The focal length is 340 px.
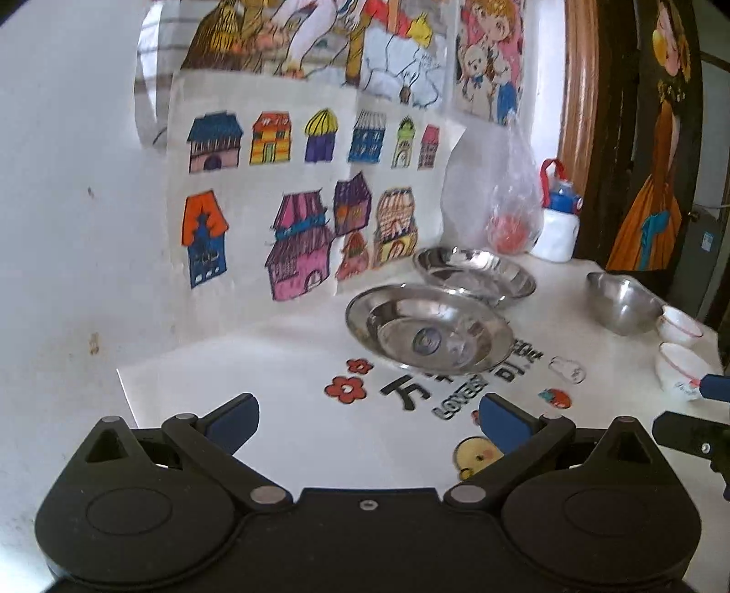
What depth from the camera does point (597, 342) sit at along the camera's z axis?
1.137 feet

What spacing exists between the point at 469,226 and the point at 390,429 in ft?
1.452

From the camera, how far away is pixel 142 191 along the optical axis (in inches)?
8.11

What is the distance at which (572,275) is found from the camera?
1.779 ft

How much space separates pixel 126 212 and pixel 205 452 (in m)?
0.226

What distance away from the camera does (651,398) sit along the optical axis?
256 mm

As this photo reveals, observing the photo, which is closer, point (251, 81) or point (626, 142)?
point (251, 81)

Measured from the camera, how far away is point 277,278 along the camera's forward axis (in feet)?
1.101

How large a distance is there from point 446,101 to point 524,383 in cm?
38.0

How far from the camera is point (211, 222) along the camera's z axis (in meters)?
0.261

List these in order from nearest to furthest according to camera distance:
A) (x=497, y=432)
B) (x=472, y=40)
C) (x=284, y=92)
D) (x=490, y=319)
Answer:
(x=497, y=432) < (x=284, y=92) < (x=490, y=319) < (x=472, y=40)

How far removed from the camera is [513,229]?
0.541m

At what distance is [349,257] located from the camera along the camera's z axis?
1.274 feet

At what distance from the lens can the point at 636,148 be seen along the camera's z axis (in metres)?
0.682

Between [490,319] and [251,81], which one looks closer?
[251,81]

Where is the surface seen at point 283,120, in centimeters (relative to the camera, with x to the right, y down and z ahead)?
(-7.6, -17.4, 26.4)

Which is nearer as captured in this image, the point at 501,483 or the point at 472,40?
the point at 501,483

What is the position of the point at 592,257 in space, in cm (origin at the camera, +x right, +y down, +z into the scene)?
(64.7, -16.3, 81.9)

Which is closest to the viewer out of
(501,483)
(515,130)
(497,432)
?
(501,483)

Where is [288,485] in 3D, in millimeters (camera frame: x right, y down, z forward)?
(-47, 101, 181)

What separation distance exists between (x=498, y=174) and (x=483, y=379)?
422 mm

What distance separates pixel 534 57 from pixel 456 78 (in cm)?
35.3

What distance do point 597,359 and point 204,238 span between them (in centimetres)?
41.5
